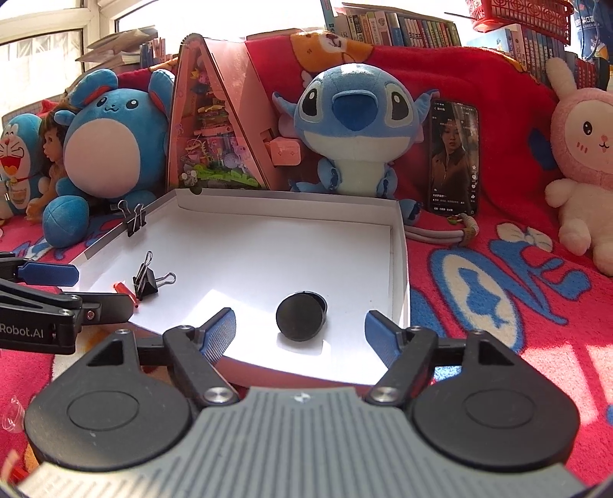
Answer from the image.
(1) How much farther than the round black lid-like cap located at [300, 316] is the phone located at [454, 157] from the camera? I need it in centimetres. Answer in JSON.
Solution: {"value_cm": 14.5}
(2) is pixel [158, 284] closer than 56 centimeters to the camera
Answer in JSON.
Solution: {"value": true}
(3) Quick one: depth of pixel [495, 298]? I need it in centimetres. Answer in JSON.
Solution: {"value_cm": 20.6}
(4) Pixel [411, 156] closer than pixel [416, 357]? Answer in JSON.
Solution: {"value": false}
(5) If I'm looking through this camera, how far away is pixel [372, 364]? I need it in centimetres. Answer in JSON.
Solution: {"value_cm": 17.1}
